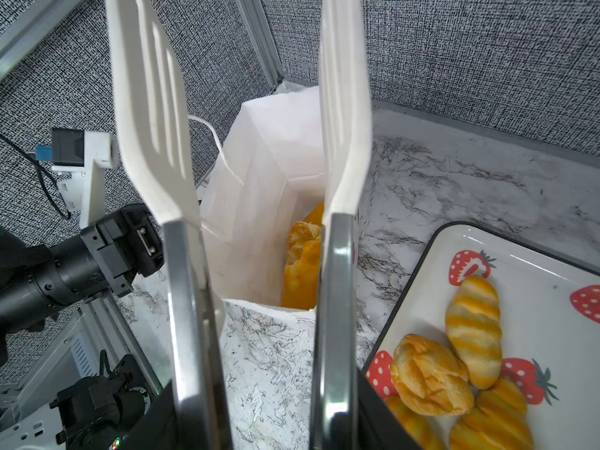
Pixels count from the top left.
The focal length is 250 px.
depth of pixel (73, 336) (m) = 0.554
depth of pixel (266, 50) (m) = 0.680
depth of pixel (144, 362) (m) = 0.487
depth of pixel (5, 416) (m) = 0.519
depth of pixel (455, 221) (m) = 0.431
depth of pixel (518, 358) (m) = 0.364
